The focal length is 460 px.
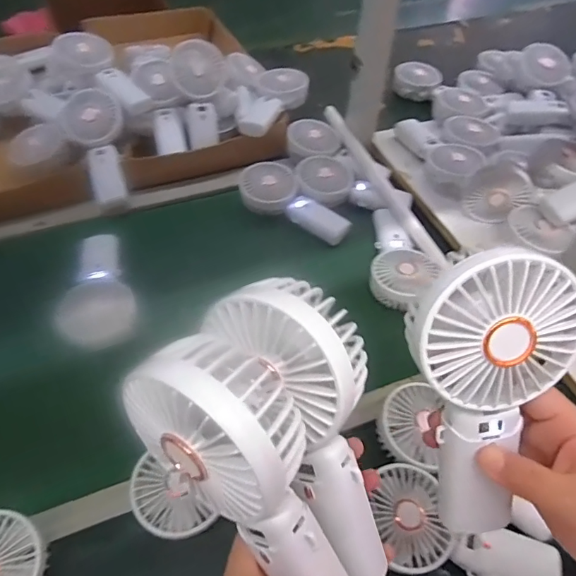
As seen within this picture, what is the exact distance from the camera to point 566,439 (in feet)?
0.854

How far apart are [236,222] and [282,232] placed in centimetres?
7.3

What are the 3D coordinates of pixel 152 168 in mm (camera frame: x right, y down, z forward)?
(-216, -192, 738)

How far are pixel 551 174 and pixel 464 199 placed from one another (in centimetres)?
11.6

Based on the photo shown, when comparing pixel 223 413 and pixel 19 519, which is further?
pixel 19 519

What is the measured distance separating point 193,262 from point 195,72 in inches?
11.94

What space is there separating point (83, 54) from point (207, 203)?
30.9 centimetres

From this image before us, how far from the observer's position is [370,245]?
2.214 feet

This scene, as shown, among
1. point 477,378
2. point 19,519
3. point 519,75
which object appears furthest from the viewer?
point 519,75

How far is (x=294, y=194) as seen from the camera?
27.78 inches

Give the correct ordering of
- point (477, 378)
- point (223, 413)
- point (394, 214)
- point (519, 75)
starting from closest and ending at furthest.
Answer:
1. point (223, 413)
2. point (477, 378)
3. point (394, 214)
4. point (519, 75)

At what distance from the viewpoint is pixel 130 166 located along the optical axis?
0.715 meters

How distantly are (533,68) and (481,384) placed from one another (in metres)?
0.780

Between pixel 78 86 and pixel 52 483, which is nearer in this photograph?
pixel 78 86

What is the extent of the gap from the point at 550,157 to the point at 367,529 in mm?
596

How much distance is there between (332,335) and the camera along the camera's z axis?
0.711 ft

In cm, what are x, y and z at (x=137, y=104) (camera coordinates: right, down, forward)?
(-23.3, -28.4, 71.3)

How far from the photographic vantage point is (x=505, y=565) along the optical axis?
40.3 cm

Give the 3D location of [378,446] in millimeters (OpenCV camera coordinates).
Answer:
(94, 165, 479)

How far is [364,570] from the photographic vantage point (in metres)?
0.252

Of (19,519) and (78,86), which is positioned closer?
(19,519)

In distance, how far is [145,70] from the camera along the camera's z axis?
2.462 ft

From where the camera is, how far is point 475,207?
65.3cm
